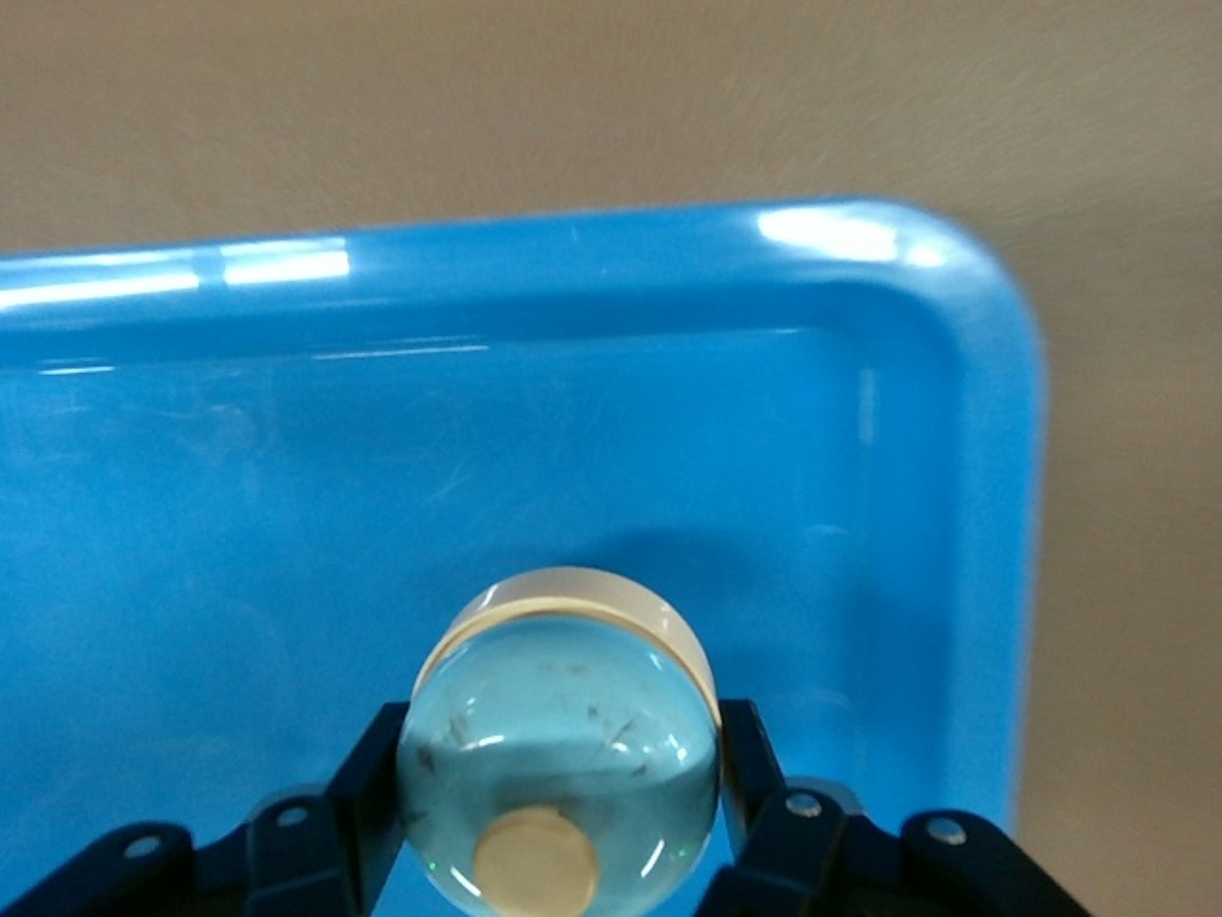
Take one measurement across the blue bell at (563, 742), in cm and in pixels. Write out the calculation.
Actual size ≈ 5.6 cm
Edges: (400, 742), (720, 742)
Size in the image = 720 − 400 = 320 px
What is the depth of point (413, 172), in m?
0.163
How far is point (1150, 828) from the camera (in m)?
0.188
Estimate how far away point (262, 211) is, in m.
0.167
